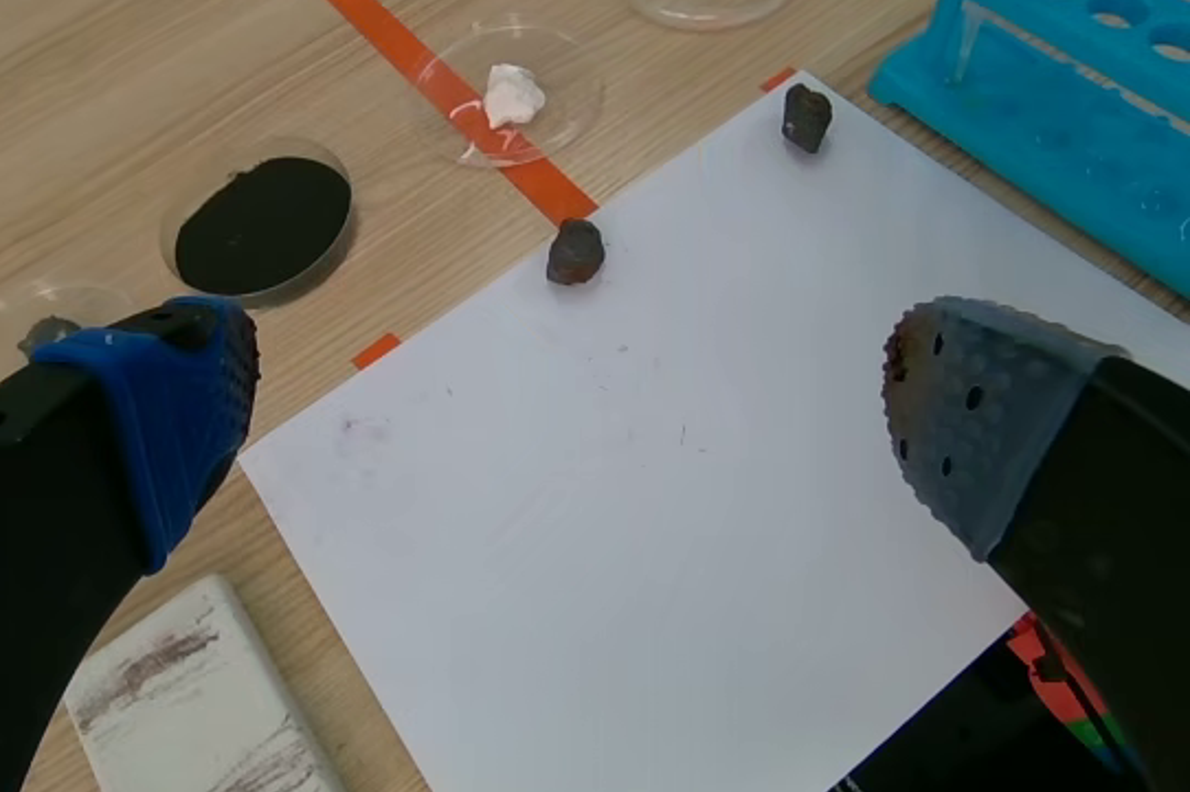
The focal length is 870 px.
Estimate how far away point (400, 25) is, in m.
0.448
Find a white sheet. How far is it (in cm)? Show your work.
Location: (664, 545)
Edges: (606, 265), (913, 711)
Span in pixels = sqrt((913 - 606)^2 + (711 - 265)^2) = 541 px
True span ≈ 18.7 cm
Depth = focal length * true span / span in pixels = 870 * 18.7 / 541 = 30.1 cm
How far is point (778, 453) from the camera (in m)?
0.299
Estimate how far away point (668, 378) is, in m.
0.320
